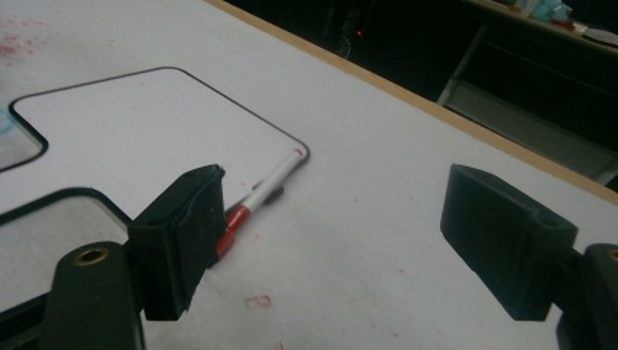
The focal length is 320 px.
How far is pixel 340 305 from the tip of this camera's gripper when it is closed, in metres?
0.105

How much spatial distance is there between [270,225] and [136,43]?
1.043ft

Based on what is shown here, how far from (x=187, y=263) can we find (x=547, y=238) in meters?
0.080

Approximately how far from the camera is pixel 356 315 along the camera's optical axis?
0.186m

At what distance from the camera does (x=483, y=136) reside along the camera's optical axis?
0.435 m

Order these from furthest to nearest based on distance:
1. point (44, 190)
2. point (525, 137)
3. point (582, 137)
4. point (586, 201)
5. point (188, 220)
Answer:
point (525, 137), point (582, 137), point (586, 201), point (44, 190), point (188, 220)

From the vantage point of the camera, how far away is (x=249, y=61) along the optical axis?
421mm

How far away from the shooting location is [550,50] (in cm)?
131.0

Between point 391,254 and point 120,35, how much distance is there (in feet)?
1.345

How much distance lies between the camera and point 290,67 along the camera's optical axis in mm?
437

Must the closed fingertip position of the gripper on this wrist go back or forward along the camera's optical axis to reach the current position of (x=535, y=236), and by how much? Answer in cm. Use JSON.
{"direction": "back", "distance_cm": 4.4}

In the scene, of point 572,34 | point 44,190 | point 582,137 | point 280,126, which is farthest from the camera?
point 582,137

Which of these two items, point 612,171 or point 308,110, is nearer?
point 308,110

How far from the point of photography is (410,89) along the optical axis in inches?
69.50

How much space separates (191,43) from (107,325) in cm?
44.7

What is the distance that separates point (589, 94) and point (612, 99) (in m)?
0.077

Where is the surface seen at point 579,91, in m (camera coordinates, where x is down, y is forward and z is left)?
(-0.348, 1.309, -1.127)

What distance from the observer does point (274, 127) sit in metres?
0.310

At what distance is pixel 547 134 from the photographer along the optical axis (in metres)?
1.433

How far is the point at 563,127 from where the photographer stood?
1.390 metres

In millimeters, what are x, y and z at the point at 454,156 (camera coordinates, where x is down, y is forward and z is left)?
(-20, 356, -164)

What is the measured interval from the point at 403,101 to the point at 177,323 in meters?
0.383

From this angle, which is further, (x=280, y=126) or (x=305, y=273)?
(x=280, y=126)

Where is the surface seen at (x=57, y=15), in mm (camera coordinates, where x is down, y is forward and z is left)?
(-200, 395, 315)

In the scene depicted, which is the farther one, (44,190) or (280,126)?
(280,126)

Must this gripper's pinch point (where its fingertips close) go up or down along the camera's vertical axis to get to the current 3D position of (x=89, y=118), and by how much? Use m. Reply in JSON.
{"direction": "up", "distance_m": 0.052}

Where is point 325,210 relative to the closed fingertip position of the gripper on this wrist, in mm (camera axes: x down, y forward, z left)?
(21, 133, -5)
